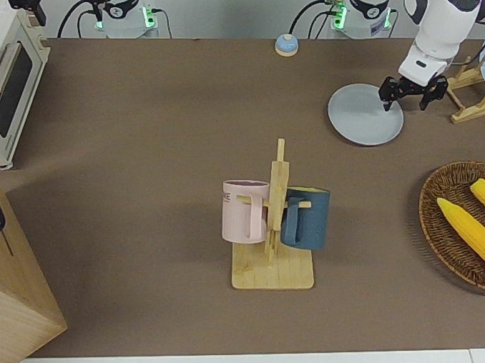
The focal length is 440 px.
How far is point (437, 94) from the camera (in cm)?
103.9
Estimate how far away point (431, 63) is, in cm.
89.7
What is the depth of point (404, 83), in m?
0.997
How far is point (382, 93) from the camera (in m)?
1.039
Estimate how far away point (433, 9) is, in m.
0.841
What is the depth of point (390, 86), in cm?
99.6
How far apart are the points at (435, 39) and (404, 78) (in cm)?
14.6
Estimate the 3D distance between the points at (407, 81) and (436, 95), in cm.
11.6
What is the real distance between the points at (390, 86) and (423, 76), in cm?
11.5
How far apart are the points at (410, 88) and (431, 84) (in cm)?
5.0
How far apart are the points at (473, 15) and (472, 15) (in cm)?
0.1
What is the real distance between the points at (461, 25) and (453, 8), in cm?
4.0
